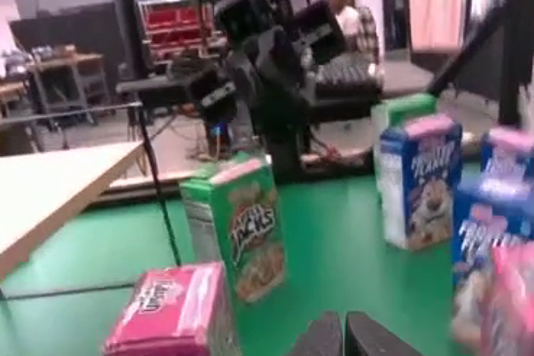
### Can you estimate how wide the green box at (229, 194) actually is in centimetres?
8.1

### Distance from the blue cereal box at (421, 152) to the green box at (229, 194) in centimetres?
19.6

### How long does the green box at (229, 194) measure from end to end in centimetres?
12.8

### Let me know the depth of the blue cereal box at (421, 152). I need it in centimetres.
45.6

